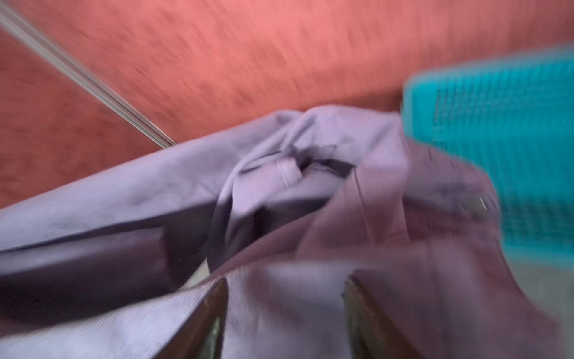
In the real scene, the surface at (211, 91) and the surface at (288, 89) are separated by 20.9 centimetres, point to point.
Seen from the camera, of the surface at (288, 89) and the surface at (504, 186) the further one is the surface at (288, 89).
Measured from the camera, the surface at (180, 113) is 63.2 centimetres away.
